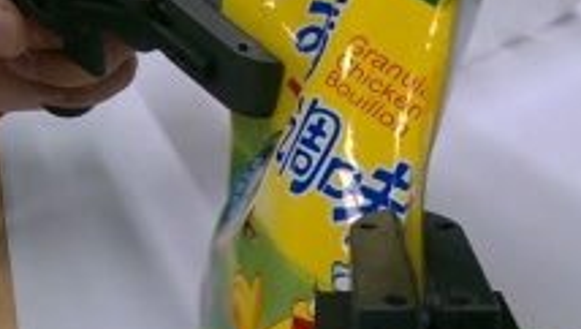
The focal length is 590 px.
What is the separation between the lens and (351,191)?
105 millimetres

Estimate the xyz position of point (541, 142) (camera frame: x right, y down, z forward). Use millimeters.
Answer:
(122, -11, 277)

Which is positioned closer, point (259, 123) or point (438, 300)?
point (438, 300)

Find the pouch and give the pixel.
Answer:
[348, 96]

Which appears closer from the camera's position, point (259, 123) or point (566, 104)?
point (259, 123)

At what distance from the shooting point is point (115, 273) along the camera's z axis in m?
0.271

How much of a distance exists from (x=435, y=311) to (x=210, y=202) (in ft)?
0.758

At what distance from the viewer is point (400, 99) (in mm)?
106

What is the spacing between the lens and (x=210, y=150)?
0.333 meters

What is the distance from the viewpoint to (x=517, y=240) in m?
0.233

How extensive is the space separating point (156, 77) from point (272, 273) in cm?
32.4

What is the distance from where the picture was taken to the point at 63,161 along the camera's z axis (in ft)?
1.167

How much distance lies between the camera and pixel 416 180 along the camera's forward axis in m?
0.101

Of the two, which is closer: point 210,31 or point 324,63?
point 324,63

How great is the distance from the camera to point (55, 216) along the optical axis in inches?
12.42

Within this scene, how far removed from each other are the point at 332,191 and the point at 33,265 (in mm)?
226

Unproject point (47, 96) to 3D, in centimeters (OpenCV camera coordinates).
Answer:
(-9.9, -2.7, 25.7)
